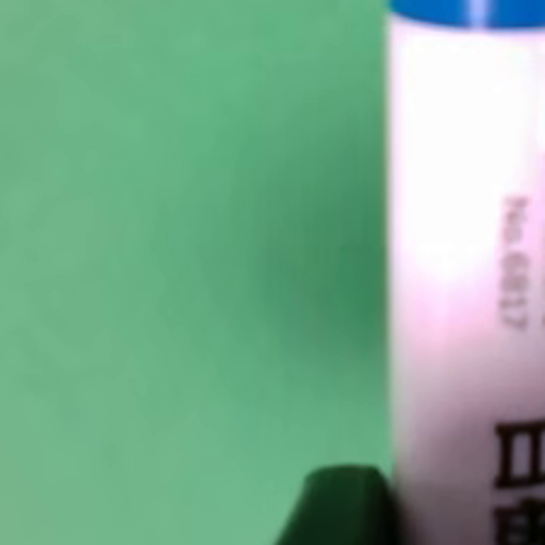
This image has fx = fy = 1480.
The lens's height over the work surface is 16.9 cm.
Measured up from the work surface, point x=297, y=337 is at 0.0 cm.
